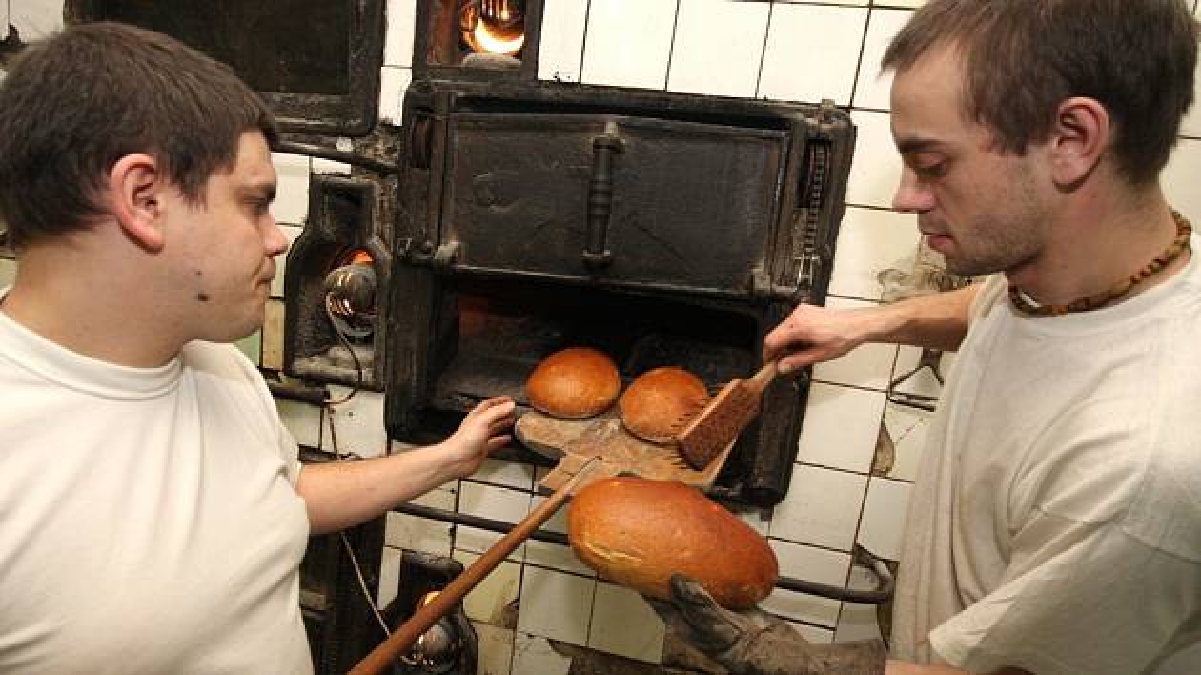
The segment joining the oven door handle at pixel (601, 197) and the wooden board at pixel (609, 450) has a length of forty centimetres.
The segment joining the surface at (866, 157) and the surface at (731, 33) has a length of thirty centimetres.
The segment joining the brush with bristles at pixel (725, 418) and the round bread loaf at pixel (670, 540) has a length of twenty-six centimetres.
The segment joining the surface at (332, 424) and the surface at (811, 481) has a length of ninety-three centimetres.
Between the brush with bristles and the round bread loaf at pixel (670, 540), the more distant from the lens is the brush with bristles.
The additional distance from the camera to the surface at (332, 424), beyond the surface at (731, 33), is thirty-one centimetres.
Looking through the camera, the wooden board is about one hundred twenty-nine centimetres away.
